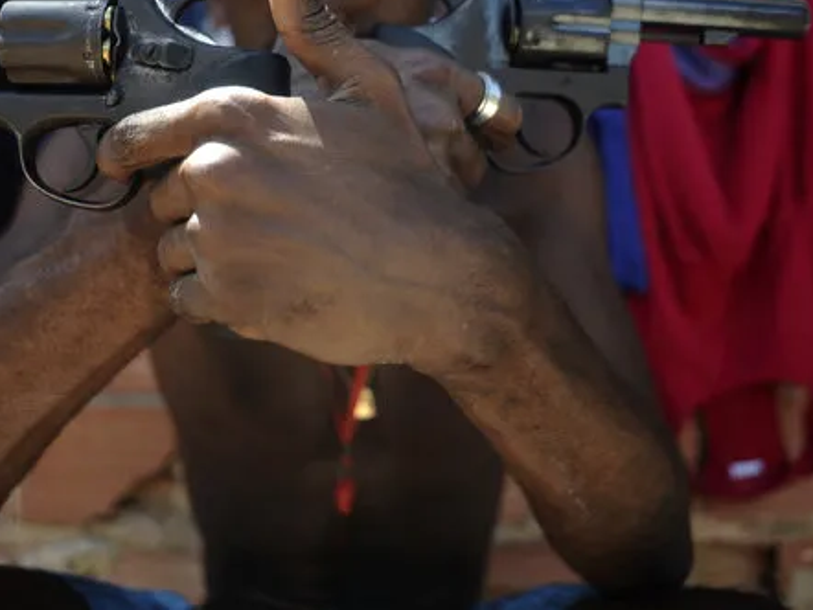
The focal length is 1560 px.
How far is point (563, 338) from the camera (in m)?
0.720
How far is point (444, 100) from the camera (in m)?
0.692
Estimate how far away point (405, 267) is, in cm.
65.2
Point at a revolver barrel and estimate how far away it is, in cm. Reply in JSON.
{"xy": [720, 17], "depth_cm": 77.6}
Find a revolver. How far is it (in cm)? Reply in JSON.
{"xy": [61, 57], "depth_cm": 73.5}
